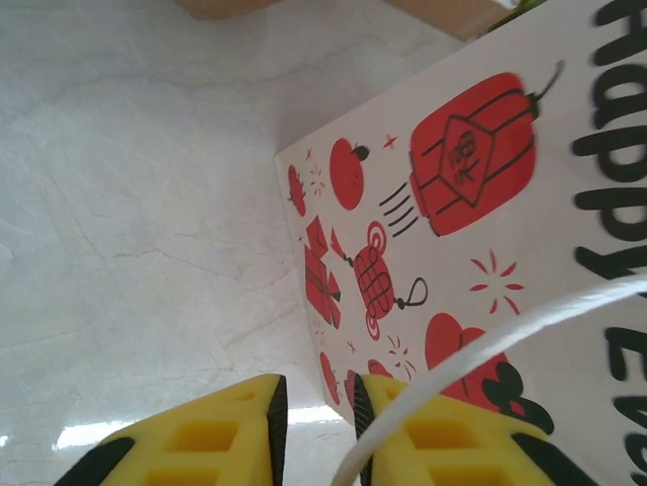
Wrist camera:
Prompt: If you measured from the camera, how much farther would the spot at pixel (x=69, y=100) be than the spot at pixel (x=518, y=63) (inches)?
Response: approx. 5.6 inches

